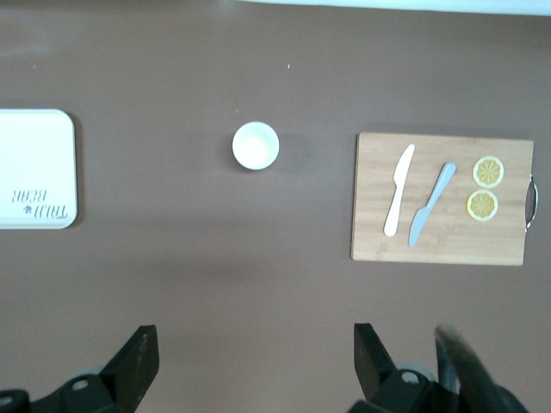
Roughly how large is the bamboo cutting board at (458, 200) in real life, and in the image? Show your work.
Real size ≈ 32.4 cm
Opposite edges: (355, 196), (524, 203)
Apparent size = sqrt((524 - 355)^2 + (203 - 196)^2) = 169 px
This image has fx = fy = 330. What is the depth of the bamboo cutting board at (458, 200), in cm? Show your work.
Distance from the camera = focal length * real size / apparent size = 330 * 32.4 / 169 = 63.3 cm
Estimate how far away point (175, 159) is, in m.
0.627
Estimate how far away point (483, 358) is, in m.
0.652
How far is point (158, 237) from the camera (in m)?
0.634
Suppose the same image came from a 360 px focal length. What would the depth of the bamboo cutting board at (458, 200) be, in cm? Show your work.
Distance from the camera = focal length * real size / apparent size = 360 * 32.4 / 169 = 69.0 cm
